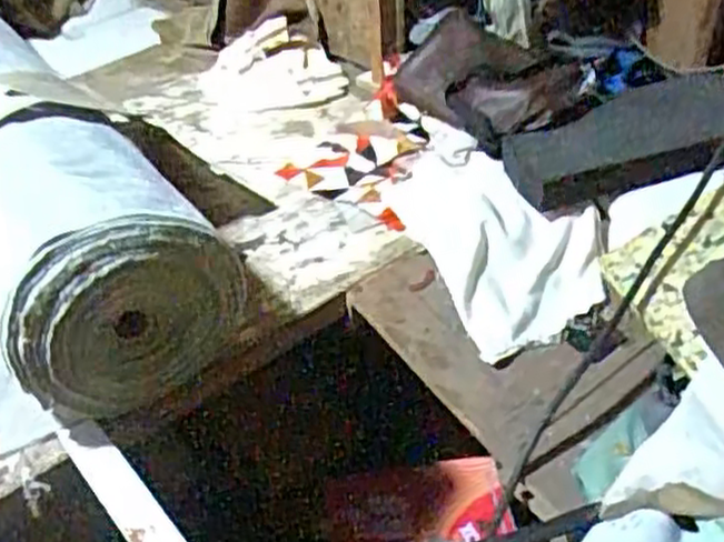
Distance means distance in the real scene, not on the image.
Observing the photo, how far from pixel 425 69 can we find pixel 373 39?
0.216 meters

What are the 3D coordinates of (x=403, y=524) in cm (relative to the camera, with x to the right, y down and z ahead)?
(5.4, 33.2, 111.1)

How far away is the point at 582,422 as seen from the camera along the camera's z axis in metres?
0.973

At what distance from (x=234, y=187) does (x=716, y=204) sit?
65.7cm

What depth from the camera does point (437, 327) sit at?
1.012m

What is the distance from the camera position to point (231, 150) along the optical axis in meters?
1.390

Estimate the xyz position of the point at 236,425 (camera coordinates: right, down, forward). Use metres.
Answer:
(-0.146, 0.180, 0.982)

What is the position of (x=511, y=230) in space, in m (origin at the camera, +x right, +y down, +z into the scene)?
(0.190, -0.052, 1.087)

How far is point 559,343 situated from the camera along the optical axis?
1.026 metres

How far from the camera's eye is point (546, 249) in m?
1.085

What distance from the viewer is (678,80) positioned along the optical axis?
45.36 inches

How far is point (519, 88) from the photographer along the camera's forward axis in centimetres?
112.7

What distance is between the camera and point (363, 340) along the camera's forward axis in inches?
39.16

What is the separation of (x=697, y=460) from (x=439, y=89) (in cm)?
72.5

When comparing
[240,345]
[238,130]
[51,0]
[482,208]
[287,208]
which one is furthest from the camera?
[51,0]

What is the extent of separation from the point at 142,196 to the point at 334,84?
0.624 metres

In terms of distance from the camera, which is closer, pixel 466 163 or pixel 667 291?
pixel 667 291

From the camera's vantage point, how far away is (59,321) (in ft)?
2.565

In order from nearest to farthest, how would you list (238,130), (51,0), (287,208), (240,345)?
1. (240,345)
2. (287,208)
3. (238,130)
4. (51,0)

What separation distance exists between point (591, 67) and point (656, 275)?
1.104 feet

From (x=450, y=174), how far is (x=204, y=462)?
49.4 cm

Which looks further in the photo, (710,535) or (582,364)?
(582,364)

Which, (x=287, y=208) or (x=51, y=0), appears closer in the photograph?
(x=287, y=208)
